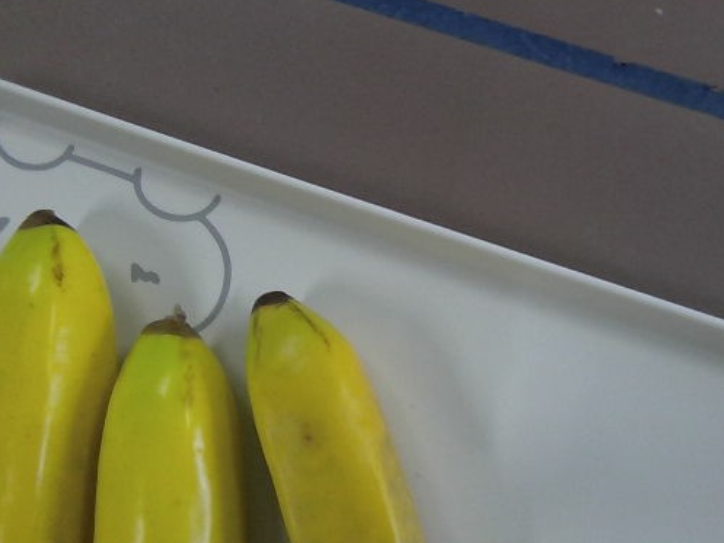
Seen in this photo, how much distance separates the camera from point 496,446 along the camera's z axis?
0.21 meters

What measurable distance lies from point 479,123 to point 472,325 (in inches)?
2.66

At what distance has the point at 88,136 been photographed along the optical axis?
0.770ft

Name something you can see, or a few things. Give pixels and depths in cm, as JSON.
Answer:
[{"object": "plate", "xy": [628, 465], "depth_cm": 20.4}]

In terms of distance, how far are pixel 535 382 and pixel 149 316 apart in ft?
0.42

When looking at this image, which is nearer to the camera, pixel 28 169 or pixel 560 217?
pixel 560 217

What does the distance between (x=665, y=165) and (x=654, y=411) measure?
0.259 feet

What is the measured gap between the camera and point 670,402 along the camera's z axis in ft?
0.67

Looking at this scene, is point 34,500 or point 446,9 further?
point 446,9

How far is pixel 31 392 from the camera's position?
0.647ft

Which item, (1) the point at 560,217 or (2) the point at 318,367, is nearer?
(2) the point at 318,367

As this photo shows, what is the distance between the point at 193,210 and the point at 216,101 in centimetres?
3.9

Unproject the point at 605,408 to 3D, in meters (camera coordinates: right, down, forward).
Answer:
(0.075, 0.042, 0.207)

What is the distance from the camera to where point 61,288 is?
0.664 ft

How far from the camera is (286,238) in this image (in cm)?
22.5

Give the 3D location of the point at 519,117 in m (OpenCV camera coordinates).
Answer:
(0.052, -0.051, 0.223)

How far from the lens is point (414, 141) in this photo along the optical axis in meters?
0.23

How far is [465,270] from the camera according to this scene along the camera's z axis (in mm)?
216
